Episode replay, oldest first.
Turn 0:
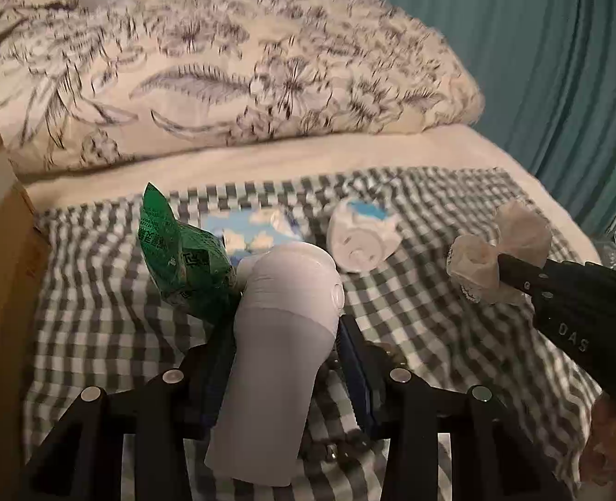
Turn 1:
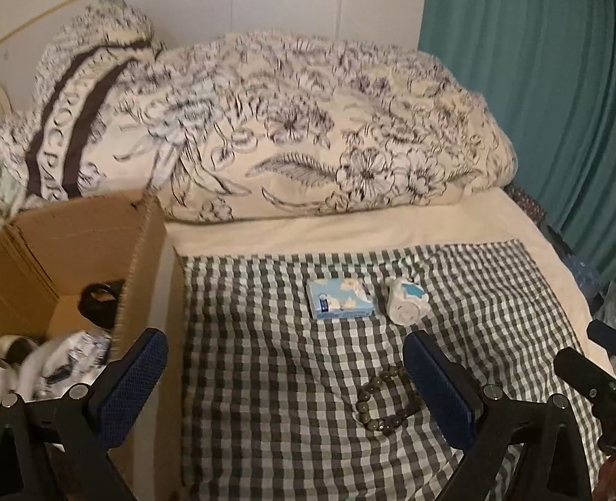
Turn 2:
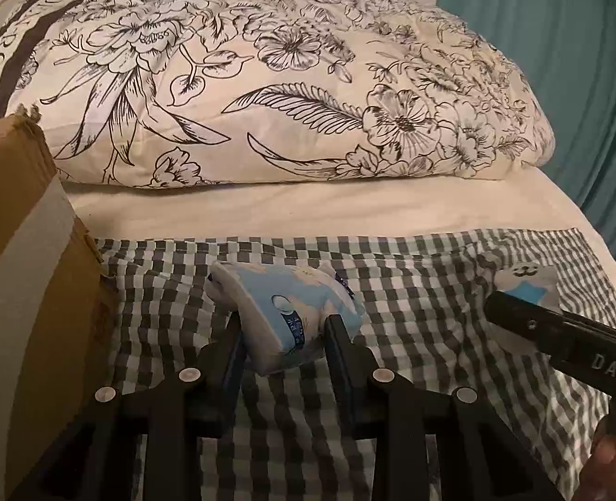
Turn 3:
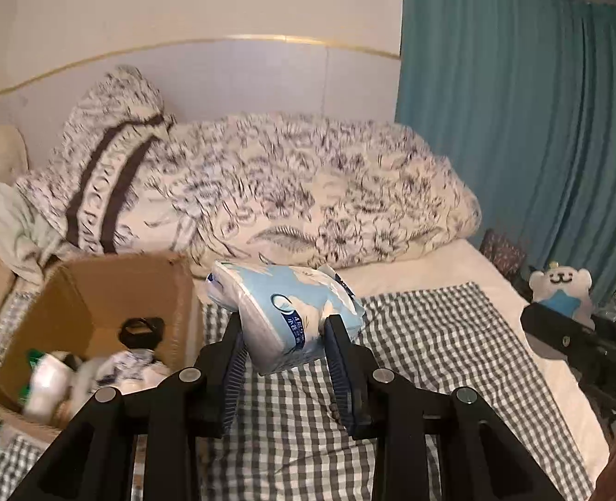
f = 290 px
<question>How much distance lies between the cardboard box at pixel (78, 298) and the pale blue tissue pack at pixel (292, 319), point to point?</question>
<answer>Close to 17.4 inches.</answer>
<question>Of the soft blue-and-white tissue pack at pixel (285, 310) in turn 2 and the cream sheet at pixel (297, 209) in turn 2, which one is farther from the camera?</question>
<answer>It would be the cream sheet.</answer>
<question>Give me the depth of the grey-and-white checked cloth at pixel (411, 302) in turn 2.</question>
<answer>That's 8.3 inches.</answer>
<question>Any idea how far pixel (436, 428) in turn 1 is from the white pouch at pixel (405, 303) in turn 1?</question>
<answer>That's roughly 5.8 inches.</answer>
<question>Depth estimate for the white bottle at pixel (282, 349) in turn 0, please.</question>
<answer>Looks like 3.9 inches.</answer>
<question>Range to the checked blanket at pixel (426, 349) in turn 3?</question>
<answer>Depth: 17.2 inches.</answer>
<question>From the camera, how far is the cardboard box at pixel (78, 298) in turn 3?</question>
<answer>It's roughly 13.8 inches from the lens.</answer>
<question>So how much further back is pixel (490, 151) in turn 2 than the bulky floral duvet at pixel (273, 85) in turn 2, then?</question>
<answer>The gap is 4.0 inches.</answer>
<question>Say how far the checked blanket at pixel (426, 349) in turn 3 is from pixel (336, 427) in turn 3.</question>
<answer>Somewhere around 8.2 inches.</answer>
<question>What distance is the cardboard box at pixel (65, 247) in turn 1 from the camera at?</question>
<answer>Roughly 9.6 inches from the viewpoint.</answer>
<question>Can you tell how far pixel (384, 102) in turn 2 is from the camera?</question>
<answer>I'd estimate 10.5 inches.</answer>
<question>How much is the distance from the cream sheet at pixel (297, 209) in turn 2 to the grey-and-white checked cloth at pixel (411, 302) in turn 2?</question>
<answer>About 5.4 inches apart.</answer>
